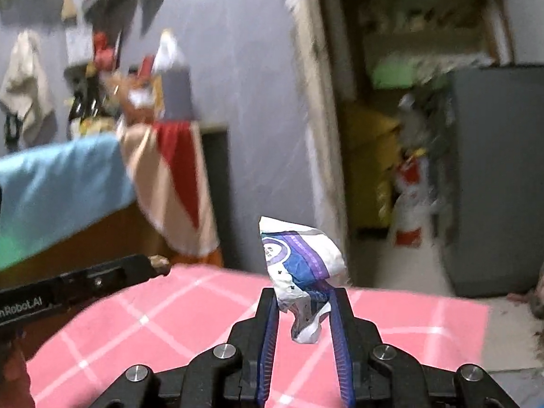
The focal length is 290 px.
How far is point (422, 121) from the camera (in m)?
1.36
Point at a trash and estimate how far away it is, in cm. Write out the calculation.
Position in the image: (303, 261)
Edges: (272, 284), (344, 263)
Size in the image = √((344 - 272)² + (284 - 263)²) = 75 px
Actual size ≈ 3.2 cm
Depth = focal length × actual size / size in the image = 290 × 3.2 / 75 = 12.4 cm
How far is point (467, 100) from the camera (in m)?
0.74
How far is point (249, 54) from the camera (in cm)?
59.9
